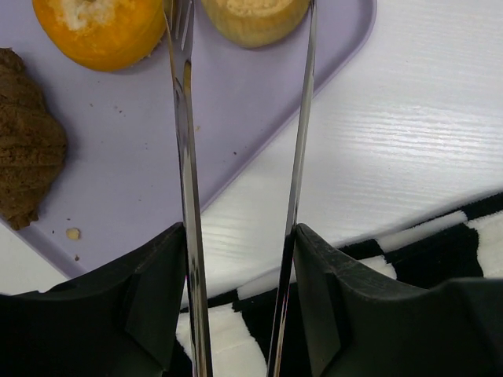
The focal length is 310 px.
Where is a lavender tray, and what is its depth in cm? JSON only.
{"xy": [236, 103], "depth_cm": 21.8}
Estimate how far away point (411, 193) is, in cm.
22.0
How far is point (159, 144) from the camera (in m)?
0.229
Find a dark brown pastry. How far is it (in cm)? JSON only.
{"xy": [27, 141], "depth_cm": 19.6}
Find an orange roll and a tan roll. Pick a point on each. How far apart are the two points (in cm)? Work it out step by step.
Orange roll: pixel (98, 32), depth ≈ 17.9 cm
Tan roll: pixel (251, 19), depth ≈ 17.4 cm
Gap in the image plane ≈ 9.0 cm
Depth gap = 17.9 - 17.4 = 0.5 cm
Distance = √(gap in the image plane² + depth gap²) = √(9.0² + 0.5²) = 9.0 cm
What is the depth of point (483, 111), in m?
0.202
